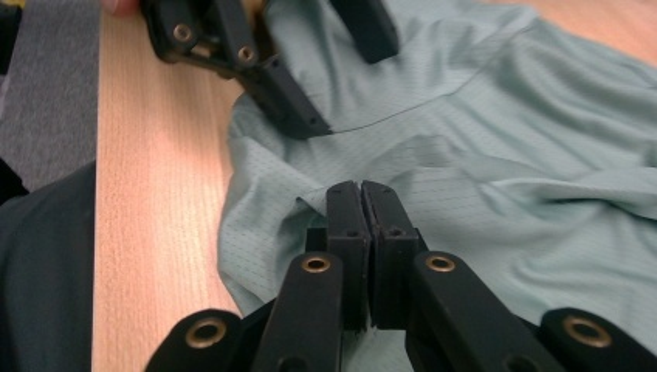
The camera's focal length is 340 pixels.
Range to the shirt @ (498,130)?
17.8 cm
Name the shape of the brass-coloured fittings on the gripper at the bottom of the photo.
Round, ring-like
depth of the spot at pixel (39,200)
21.6 cm
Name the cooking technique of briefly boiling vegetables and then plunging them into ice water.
Blanching
Taking depth into account, what's the distance between the shirt @ (498,130) and the spot at pixel (605,47)?
10.1 cm
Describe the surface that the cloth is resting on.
It is resting on a light wood-grain tabletop.
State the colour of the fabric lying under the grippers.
The fabric is a pale grey-green, close to light teal.
